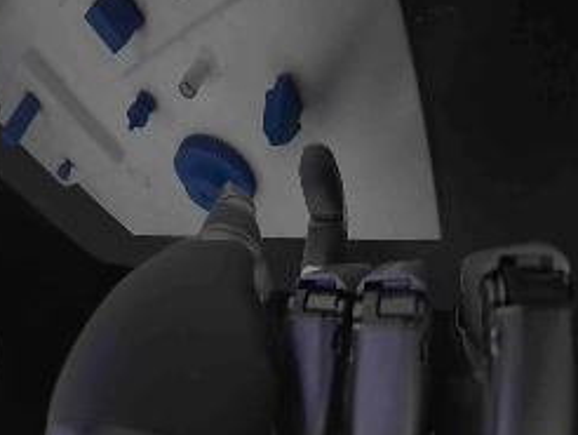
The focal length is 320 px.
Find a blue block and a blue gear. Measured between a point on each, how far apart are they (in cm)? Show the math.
Blue block: pixel (113, 15), depth ~ 12.1 cm
Blue gear: pixel (205, 163), depth ~ 20.1 cm
Difference in the image plane ~ 5.2 cm
Depth difference = 20.1 - 12.1 = 8.0 cm
Straight-line distance = sqrt(difference in the image plane**2 + depth difference**2) = sqrt(5.2**2 + 8.0**2) = 9.5 cm
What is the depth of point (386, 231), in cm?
20.4
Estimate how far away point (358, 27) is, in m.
0.12
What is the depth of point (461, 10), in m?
0.10
